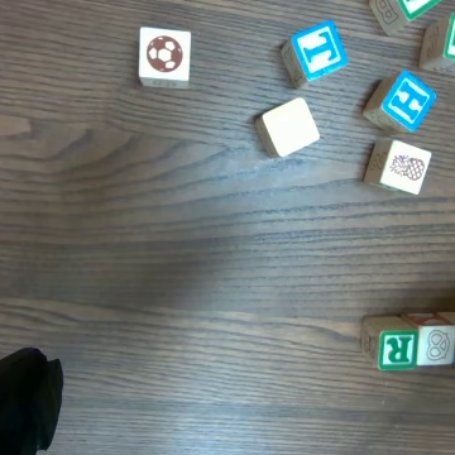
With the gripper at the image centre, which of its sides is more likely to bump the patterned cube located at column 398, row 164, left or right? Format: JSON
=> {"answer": "right"}
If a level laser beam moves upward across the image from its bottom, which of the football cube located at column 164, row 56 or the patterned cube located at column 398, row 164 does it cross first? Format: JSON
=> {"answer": "the patterned cube"}
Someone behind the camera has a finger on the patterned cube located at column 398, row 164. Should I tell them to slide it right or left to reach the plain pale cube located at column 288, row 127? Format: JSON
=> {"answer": "left"}
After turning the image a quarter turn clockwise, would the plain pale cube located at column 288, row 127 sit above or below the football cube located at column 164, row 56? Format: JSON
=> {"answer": "below"}
